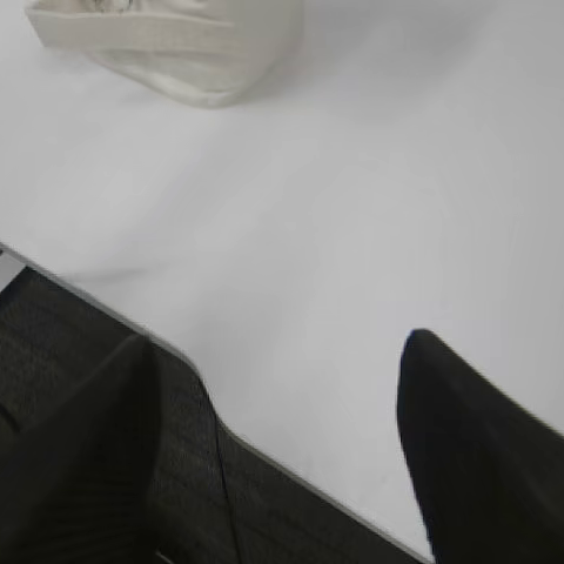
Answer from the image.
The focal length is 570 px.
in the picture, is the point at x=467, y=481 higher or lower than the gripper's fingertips lower
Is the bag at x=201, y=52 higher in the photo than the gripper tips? yes
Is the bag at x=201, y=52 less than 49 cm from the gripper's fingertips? yes
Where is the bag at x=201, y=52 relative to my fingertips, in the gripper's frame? 4.8 cm left, then 3.9 cm up, then 32.3 cm forward
